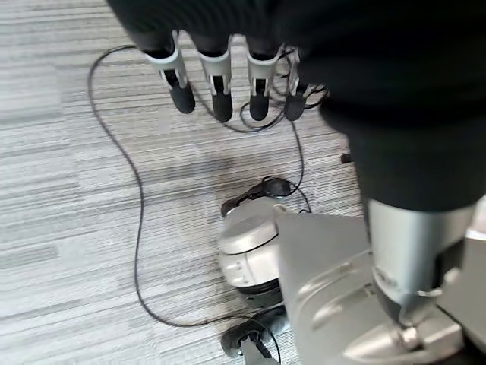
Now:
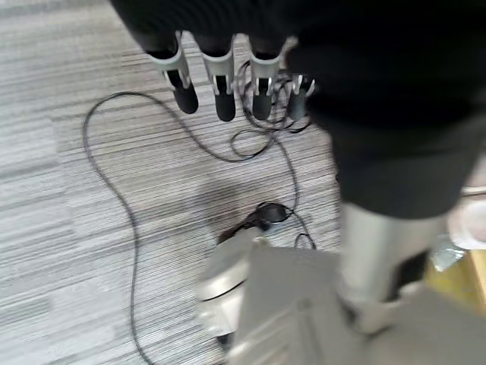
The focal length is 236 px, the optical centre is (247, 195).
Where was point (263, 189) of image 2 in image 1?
[269, 163]
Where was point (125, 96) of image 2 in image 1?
[132, 49]
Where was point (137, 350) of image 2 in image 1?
[138, 301]
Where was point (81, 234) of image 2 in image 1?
[86, 188]
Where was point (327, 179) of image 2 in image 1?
[333, 160]
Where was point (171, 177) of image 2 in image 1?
[178, 140]
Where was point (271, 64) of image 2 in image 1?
on the gripper
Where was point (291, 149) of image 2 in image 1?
[300, 125]
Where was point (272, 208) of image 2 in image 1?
[276, 183]
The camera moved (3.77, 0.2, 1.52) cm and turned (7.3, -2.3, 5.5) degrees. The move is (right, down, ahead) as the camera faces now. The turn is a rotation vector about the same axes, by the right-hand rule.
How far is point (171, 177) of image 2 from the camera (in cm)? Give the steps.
Match in image 1: (178, 140)
Lens distortion: small
With the camera's turn undone = (178, 140) rotated by (-7.3, 2.3, -5.5) degrees = (186, 177)
Disparity in x = 186 − 171 = 15 px
Pixels from centre = 186 − 247 = -61 px
Depth = (focal length × move right − pixels from centre × move ahead) ÷ disparity = (236 × 3.77 − (-61) × 1.52) ÷ 15 = (889.72 − (-92.72)) ÷ 15 = 982.44 ÷ 15 = 65.5 cm
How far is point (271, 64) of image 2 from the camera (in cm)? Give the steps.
Match in image 1: it moves with the camera, so can't triangulate
Estimated depth ≈ 14.2 cm
